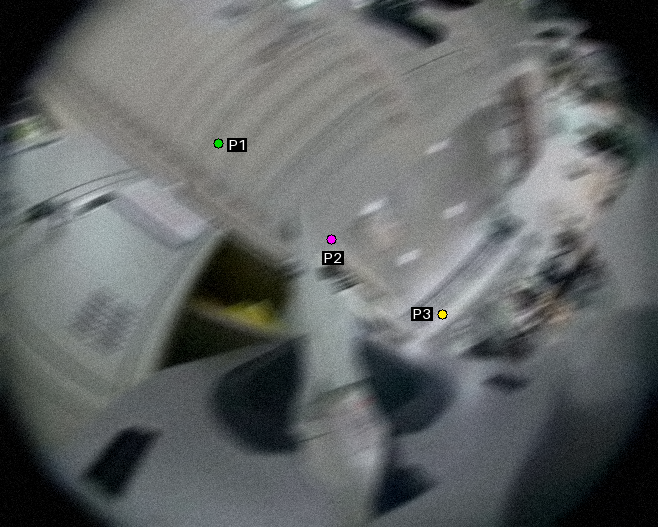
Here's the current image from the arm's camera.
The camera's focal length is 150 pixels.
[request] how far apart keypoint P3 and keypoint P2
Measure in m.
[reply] 6.57
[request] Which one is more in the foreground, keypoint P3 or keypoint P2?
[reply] keypoint P2
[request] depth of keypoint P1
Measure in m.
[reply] 0.93
